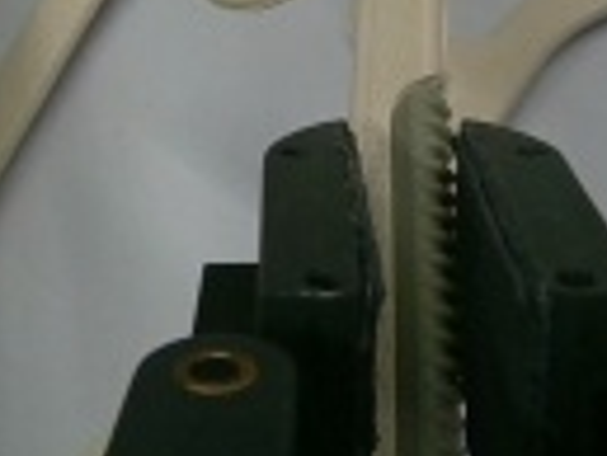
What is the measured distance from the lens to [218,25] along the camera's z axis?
18.5cm

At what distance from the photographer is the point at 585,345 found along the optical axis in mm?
74

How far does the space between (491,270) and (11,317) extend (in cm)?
10.5

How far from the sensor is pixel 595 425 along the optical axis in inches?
2.95

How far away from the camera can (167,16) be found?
188mm

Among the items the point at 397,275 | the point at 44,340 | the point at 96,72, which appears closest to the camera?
the point at 397,275

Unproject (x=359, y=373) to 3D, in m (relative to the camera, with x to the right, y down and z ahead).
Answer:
(0.004, 0.011, 0.078)

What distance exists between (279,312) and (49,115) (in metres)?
0.12

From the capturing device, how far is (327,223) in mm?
87

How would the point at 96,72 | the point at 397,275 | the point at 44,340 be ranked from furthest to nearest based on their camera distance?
the point at 96,72
the point at 44,340
the point at 397,275

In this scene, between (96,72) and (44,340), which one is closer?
(44,340)

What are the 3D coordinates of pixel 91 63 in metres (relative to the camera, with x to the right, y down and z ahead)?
(-0.039, -0.031, 0.187)

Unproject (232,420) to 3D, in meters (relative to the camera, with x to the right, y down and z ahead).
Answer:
(-0.004, 0.012, 0.066)

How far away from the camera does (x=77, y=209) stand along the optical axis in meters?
0.17

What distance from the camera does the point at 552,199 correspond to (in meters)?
0.09

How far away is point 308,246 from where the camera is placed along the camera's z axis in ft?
0.27

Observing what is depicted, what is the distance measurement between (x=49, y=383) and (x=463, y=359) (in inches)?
3.49

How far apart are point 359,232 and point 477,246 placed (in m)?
0.01

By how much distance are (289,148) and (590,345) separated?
0.138ft

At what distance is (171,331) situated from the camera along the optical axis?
161 mm

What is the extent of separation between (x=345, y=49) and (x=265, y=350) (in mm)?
111
